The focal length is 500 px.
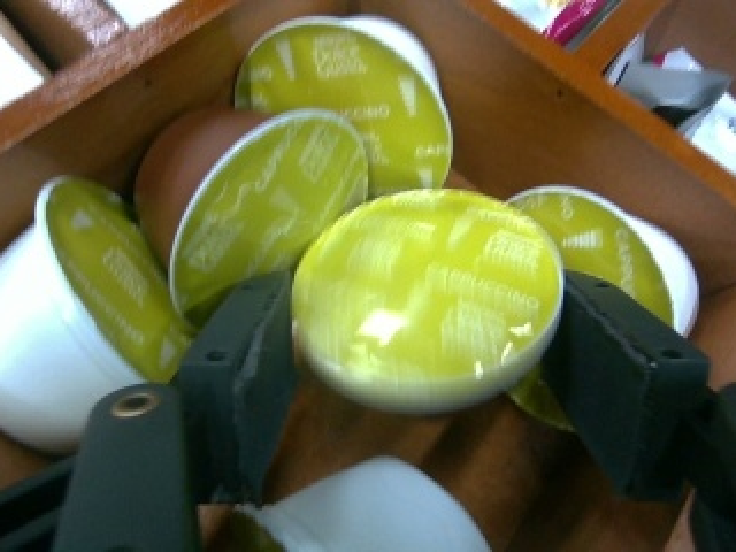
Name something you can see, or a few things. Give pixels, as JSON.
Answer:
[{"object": "green-lidded capsule", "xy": [428, 297]}]

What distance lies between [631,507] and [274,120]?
8.7cm

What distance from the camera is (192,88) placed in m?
0.10

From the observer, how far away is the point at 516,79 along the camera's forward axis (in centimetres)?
11.4

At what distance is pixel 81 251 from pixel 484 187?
10.5 cm

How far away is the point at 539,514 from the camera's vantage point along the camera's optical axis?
0.12m

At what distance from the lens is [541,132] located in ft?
0.39

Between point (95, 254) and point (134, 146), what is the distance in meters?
0.03

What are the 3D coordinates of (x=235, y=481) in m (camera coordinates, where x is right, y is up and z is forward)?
(-0.018, -0.028, 0.068)

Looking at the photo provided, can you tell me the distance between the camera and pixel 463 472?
121 millimetres

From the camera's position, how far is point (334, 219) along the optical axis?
3.77 inches

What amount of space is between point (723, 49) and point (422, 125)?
0.314ft

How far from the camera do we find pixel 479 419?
4.97 inches

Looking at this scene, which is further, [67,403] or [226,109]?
[226,109]

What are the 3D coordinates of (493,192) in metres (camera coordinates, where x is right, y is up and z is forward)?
(0.036, 0.024, 0.143)

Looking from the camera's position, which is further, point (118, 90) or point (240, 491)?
point (118, 90)

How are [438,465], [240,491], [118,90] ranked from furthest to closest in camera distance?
[438,465]
[118,90]
[240,491]

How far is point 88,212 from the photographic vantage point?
8.8cm
